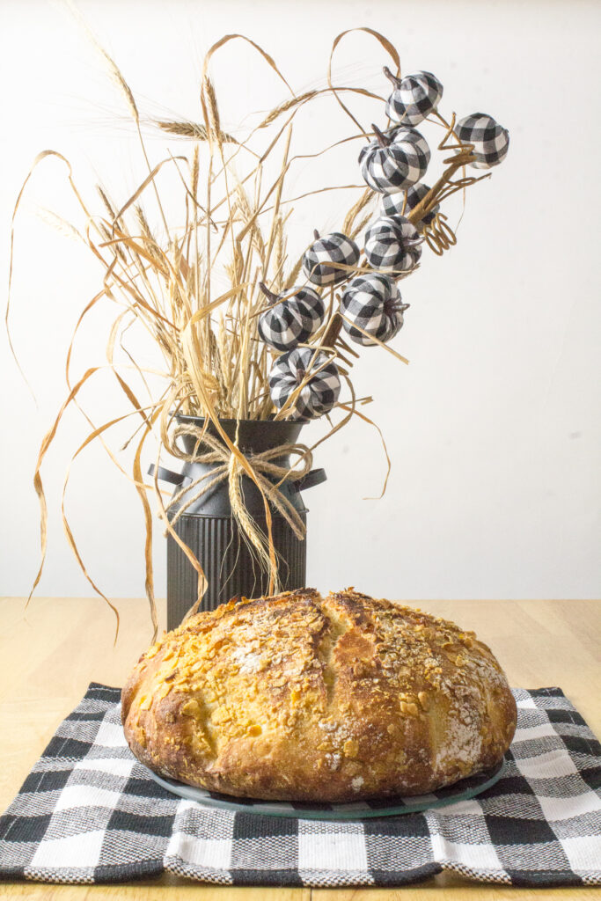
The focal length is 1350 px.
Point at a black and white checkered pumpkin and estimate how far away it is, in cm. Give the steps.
Location: (313, 387)
Edges: (278, 357), (332, 407)
Span in the image = sqrt((332 - 278)**2 + (407 - 357)**2) = 74 px
Real span ~ 5.7 cm
Depth = focal length * real span / span in the image = 1350 * 5.7 / 74 = 104.0 cm
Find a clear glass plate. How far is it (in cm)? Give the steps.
Location: (338, 809)
Edges: (162, 787), (497, 781)
Span in the image = sqrt((497 - 162)**2 + (787 - 781)**2) = 335 px
Real span ~ 22.5 cm
Depth = focal length * real span / span in the image = 1350 * 22.5 / 335 = 90.7 cm
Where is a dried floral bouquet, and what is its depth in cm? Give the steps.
Location: (267, 289)
Edges: (33, 587), (416, 73)
Span in the image = sqrt((416 - 33)**2 + (587 - 73)**2) = 641 px
Real span ~ 51.3 cm
Depth = focal length * real span / span in the image = 1350 * 51.3 / 641 = 108.0 cm
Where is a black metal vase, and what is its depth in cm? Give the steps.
Location: (223, 527)
Edges: (173, 628), (265, 421)
Span in the image = sqrt((265 - 173)**2 + (628 - 421)**2) = 227 px
Real span ~ 18.5 cm
Depth = focal length * real span / span in the image = 1350 * 18.5 / 227 = 110.0 cm
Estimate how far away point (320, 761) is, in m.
0.88
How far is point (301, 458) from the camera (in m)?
1.11
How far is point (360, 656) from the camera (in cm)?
92.6
